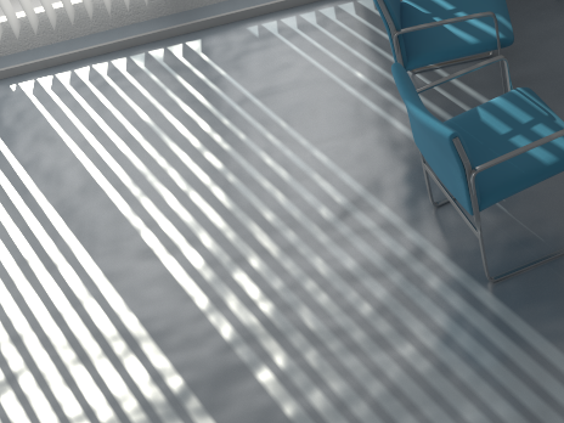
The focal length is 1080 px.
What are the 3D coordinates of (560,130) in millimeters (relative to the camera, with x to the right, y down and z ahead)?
(924, -268, 3556)

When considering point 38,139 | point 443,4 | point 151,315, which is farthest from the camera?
point 38,139

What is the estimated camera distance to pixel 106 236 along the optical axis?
463 centimetres

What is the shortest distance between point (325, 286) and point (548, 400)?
3.32 feet

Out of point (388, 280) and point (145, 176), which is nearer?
point (388, 280)

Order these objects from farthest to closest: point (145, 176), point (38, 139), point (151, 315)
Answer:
point (38, 139) → point (145, 176) → point (151, 315)

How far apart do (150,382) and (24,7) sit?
2.54m

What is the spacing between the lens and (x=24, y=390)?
13.3ft

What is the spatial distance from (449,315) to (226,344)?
0.83 m

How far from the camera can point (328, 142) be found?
15.5ft

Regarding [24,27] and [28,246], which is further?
[24,27]

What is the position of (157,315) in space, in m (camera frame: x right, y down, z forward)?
(-0.48, 0.40, 4.19)

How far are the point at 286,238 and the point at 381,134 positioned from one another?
0.70 m

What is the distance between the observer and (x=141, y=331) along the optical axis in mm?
4143

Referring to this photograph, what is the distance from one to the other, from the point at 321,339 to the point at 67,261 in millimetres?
1274

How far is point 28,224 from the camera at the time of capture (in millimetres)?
4830

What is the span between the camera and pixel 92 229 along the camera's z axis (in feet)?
15.4

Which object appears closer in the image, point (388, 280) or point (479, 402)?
point (479, 402)

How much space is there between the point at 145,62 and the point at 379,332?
7.79ft

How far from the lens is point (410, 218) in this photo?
424 cm

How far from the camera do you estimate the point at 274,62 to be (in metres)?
5.31

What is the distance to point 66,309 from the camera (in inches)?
171

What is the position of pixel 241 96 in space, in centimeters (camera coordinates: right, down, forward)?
(-19, -54, 516)
